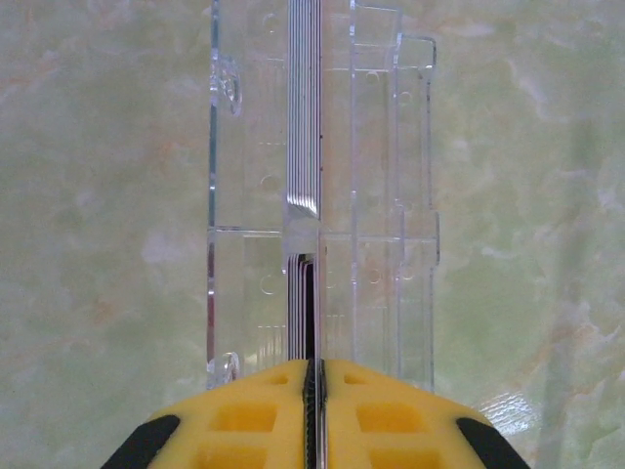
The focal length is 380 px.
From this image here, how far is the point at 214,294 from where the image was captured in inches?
8.03

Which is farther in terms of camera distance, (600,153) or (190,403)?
(600,153)

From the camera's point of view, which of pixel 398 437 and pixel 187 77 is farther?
pixel 187 77

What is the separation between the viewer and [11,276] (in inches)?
7.74

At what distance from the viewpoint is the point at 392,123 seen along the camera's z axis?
8.53 inches

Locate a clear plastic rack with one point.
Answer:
(391, 195)

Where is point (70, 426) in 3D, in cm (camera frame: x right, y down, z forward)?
(-12.5, 9.9, 19.6)

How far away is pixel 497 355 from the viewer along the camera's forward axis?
0.708 ft

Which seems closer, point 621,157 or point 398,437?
point 398,437

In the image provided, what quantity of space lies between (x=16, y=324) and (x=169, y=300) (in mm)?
78

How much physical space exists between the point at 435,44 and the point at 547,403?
8.49 inches

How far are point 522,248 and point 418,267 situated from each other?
63mm

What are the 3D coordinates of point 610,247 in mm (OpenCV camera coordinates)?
(176, 8, 224)

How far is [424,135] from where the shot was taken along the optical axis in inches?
8.58

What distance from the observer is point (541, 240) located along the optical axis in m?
0.221

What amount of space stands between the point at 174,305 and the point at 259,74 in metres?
0.133

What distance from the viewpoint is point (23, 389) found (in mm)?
195

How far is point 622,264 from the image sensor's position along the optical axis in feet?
0.736
